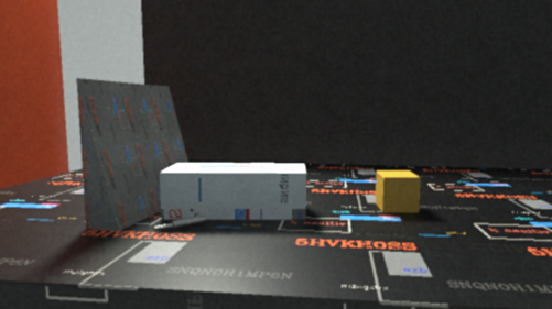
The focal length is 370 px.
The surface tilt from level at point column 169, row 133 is 76 deg.
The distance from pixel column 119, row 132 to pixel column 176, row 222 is 117 millimeters.
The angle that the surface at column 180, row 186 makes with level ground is 90 deg.
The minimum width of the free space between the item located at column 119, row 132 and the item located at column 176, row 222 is 36 millimeters.
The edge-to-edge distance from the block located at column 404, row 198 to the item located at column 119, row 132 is 246 millimeters.
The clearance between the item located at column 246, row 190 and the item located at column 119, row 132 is 6 millimeters.
